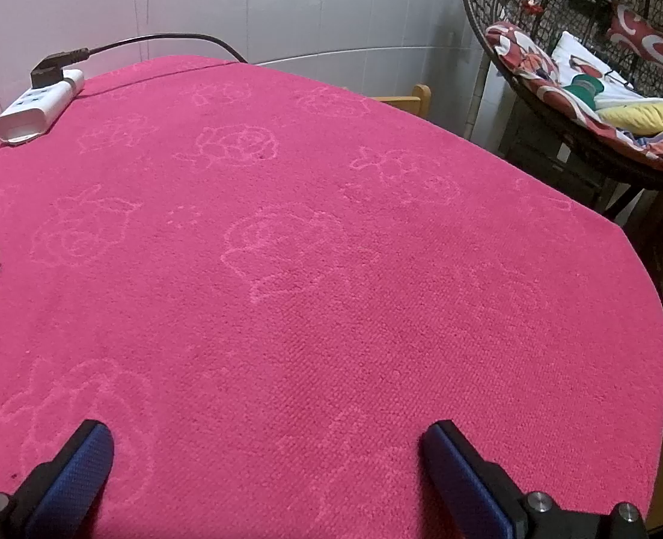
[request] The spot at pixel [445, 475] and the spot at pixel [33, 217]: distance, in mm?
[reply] I get 228 millimeters.
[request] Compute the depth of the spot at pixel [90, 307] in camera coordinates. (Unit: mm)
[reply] 120 millimeters from the camera.
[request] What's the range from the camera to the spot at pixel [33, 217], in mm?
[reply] 156 millimeters, roughly.
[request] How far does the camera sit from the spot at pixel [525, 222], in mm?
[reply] Its depth is about 179 millimeters.
